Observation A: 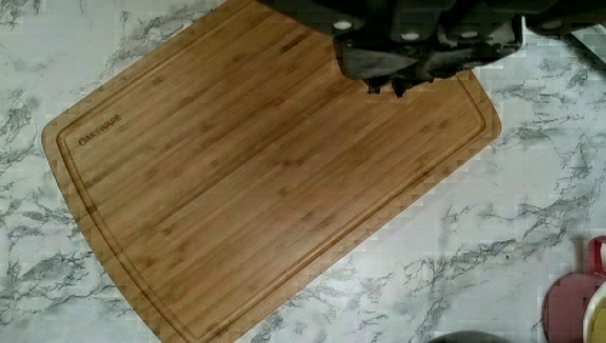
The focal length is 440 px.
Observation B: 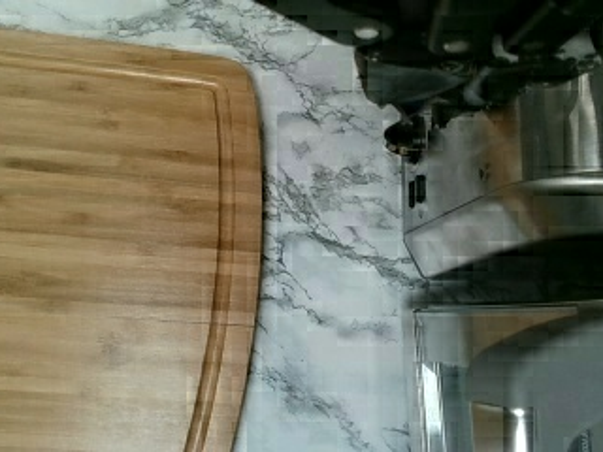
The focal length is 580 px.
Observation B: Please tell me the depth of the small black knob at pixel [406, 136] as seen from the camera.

Its depth is about 0.325 m.

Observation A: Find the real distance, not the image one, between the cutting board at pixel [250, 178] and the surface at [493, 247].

Roughly 0.260 m.

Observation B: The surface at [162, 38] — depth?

I'd say 0.391 m.

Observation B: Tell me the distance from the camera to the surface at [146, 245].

0.350 m, roughly.

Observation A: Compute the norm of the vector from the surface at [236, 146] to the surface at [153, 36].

About 0.168 m apart.

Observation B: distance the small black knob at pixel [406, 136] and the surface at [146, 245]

Close to 0.165 m.

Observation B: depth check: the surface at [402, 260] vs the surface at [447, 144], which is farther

The surface at [402, 260], it's more distant.

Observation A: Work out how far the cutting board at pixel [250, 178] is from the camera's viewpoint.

It's roughly 0.452 m from the lens.

